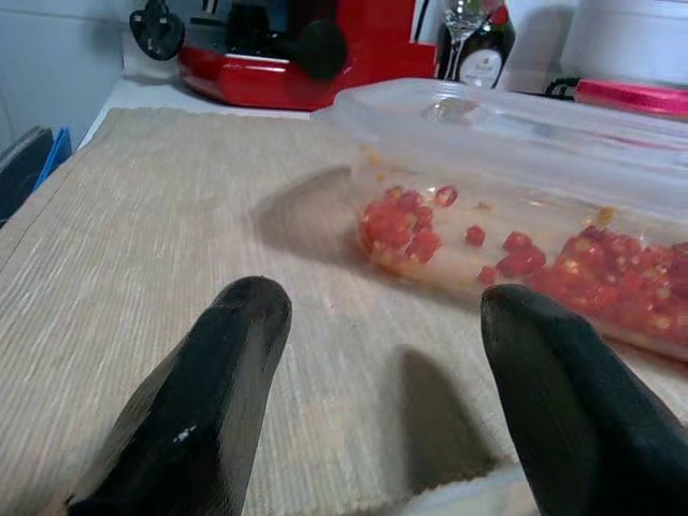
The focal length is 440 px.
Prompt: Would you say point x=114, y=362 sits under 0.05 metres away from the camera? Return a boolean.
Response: false

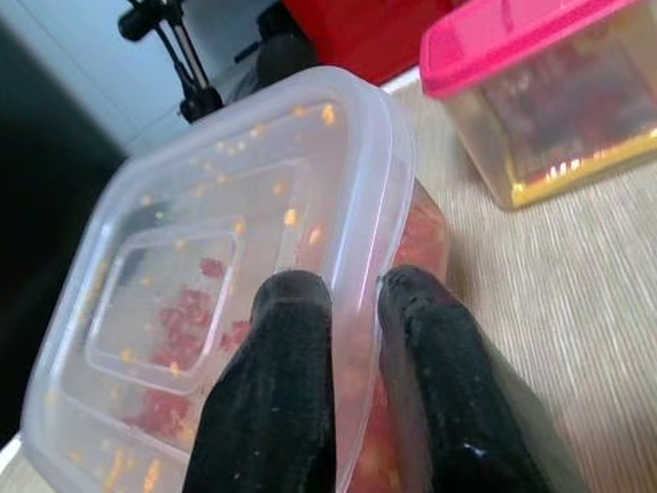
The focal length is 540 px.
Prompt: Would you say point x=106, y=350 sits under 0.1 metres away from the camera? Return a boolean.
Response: false

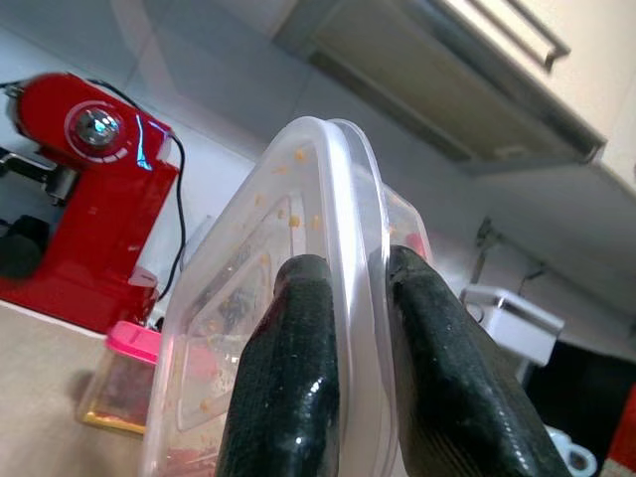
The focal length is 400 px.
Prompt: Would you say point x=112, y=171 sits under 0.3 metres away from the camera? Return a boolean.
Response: false

